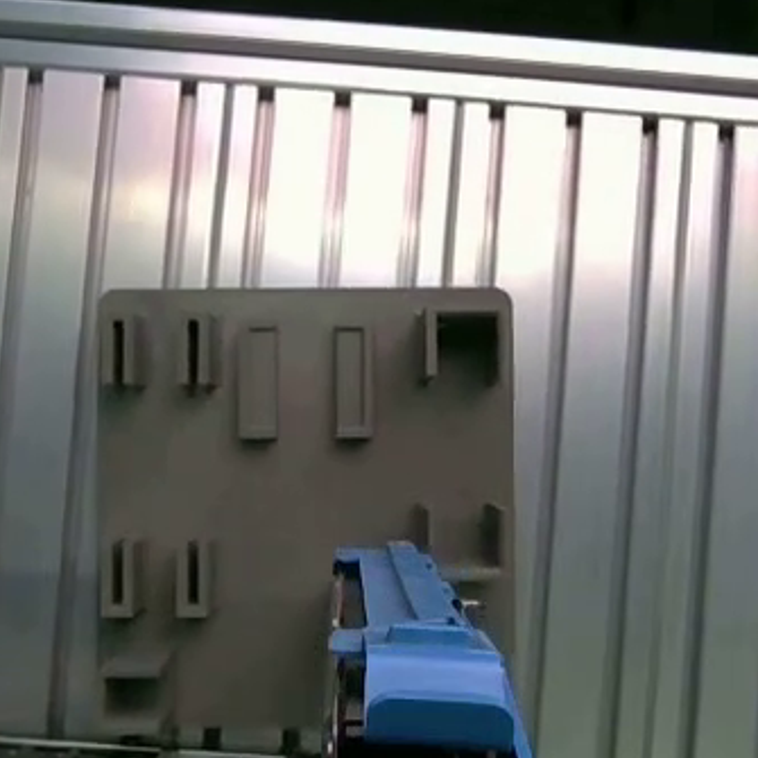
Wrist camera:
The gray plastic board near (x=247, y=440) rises 0.043 metres from the tabletop.
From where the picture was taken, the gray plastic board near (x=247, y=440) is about 0.441 metres away.
